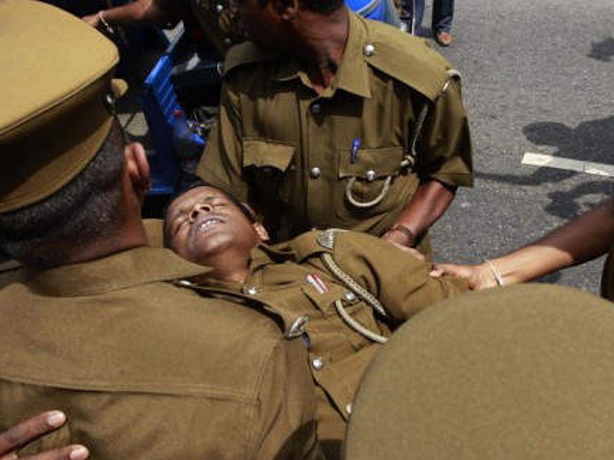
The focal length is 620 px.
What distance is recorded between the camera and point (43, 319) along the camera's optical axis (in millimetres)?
1116

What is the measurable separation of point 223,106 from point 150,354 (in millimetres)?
1414

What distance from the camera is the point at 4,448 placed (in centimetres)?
112

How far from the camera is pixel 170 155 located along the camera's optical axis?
11.5 feet

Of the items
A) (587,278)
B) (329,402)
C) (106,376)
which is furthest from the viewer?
(587,278)

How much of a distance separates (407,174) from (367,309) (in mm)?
608

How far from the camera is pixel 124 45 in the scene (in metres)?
4.10

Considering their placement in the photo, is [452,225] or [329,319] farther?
[452,225]

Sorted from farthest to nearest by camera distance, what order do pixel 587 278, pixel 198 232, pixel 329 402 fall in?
pixel 587 278 → pixel 198 232 → pixel 329 402

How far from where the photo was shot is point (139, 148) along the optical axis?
118cm

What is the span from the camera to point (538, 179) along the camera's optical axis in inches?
158

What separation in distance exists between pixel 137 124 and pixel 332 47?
262cm

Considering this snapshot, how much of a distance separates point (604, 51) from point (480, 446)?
5.83 m

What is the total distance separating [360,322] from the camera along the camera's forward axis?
1901mm

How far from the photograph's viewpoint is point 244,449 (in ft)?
3.35

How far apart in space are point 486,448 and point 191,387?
607mm

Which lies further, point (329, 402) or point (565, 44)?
point (565, 44)

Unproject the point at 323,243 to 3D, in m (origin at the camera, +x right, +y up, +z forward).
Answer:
(0.05, -0.04, 1.99)

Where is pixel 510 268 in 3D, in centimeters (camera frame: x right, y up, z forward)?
(64, -12, 195)

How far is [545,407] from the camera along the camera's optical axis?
1.75 ft

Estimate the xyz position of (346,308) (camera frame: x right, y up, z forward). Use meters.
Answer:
(0.12, -0.24, 1.90)

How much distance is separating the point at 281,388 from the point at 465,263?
2550mm

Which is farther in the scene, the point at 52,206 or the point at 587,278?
the point at 587,278
